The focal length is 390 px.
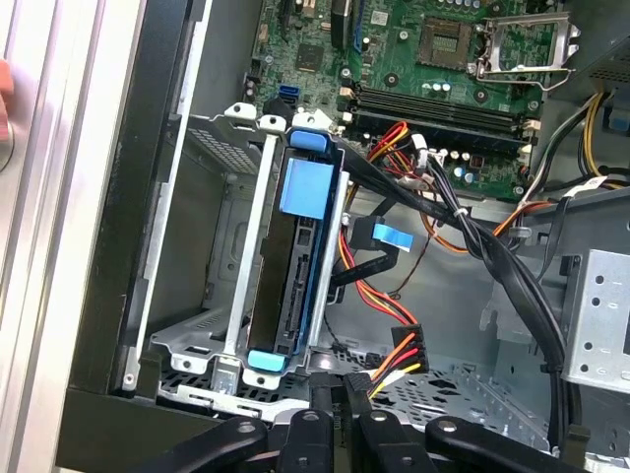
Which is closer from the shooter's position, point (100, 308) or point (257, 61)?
point (100, 308)

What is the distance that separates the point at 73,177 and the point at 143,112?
0.234m

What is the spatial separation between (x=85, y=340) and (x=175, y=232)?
0.303 ft

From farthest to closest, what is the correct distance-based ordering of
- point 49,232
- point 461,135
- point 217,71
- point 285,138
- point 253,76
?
point 49,232 → point 253,76 → point 461,135 → point 217,71 → point 285,138

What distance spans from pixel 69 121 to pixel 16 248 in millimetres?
127

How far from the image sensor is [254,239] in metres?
0.187

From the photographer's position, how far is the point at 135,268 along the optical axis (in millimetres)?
173

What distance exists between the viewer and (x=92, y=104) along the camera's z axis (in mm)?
357

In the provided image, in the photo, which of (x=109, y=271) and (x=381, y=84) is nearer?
(x=109, y=271)

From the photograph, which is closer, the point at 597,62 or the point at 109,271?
the point at 109,271

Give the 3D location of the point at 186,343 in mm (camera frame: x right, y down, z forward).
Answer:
(-65, 53, 202)

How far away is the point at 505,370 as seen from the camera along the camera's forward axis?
302 millimetres

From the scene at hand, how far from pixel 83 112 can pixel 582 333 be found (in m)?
0.413

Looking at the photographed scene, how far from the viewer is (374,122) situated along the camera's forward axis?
0.306m

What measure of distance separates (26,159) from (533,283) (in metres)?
0.428

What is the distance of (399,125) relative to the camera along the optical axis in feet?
0.893

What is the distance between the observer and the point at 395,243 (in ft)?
0.557

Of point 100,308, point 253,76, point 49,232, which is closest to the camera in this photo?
point 100,308

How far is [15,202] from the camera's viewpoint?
0.358 meters

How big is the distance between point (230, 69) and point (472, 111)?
192 millimetres

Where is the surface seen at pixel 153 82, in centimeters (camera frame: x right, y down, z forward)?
(-7.1, -7.0, 17.2)

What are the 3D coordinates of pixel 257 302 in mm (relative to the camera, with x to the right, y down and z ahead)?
(-26, 29, 188)

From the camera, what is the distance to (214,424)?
0.165 meters
